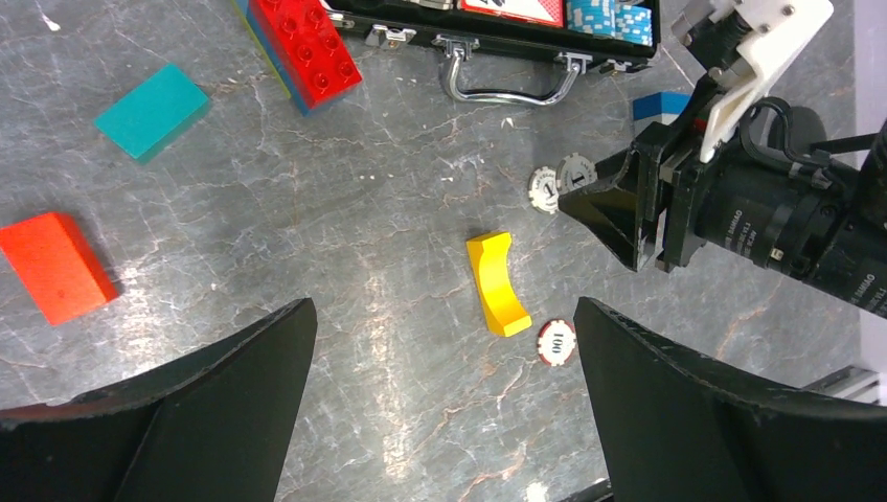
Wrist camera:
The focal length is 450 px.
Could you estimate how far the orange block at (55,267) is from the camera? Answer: 21.8 cm
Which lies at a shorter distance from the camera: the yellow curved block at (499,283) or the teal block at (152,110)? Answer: the teal block
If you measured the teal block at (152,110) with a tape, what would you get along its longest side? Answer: 5.1 cm
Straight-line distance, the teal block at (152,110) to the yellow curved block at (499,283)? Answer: 24.8 cm
